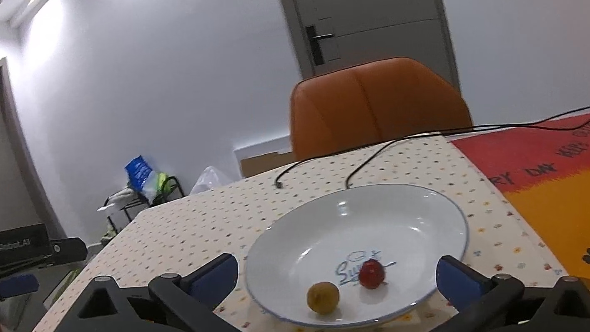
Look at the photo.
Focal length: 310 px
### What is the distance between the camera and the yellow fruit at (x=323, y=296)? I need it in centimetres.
22.9cm

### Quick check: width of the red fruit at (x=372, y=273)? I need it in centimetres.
2.3cm

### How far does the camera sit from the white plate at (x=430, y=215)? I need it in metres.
0.300m

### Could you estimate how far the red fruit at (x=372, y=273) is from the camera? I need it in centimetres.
24.7cm

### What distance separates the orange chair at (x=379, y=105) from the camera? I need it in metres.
0.768m

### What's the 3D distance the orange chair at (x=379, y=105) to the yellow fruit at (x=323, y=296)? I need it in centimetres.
62.0cm

